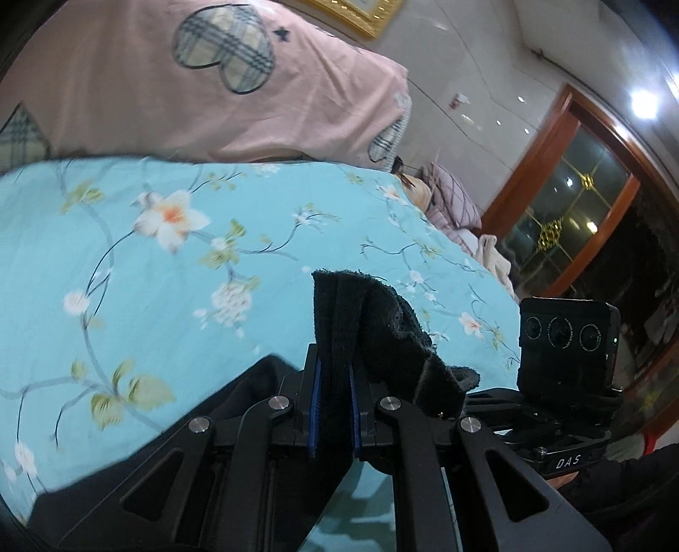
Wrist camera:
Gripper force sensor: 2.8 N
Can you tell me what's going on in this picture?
A black gripper is holding a piece of dark cloth above a flower-patterned blue bed cover, with pink heart-patterned fabric behind it and a wood-framed glass door off to the right.

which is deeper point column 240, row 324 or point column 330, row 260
Point column 330, row 260.

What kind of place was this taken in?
It looks like a bedroom, with the camera looking across a bed.

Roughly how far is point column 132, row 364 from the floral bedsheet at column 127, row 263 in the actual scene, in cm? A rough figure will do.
13 cm.

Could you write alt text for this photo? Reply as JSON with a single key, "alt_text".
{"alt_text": "Black gripper jaws holding up dark fabric over a light blue bed cover printed with flowers"}

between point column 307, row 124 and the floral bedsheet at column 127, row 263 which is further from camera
Point column 307, row 124.

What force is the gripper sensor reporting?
The gripper force sensor reports 2.8 N.

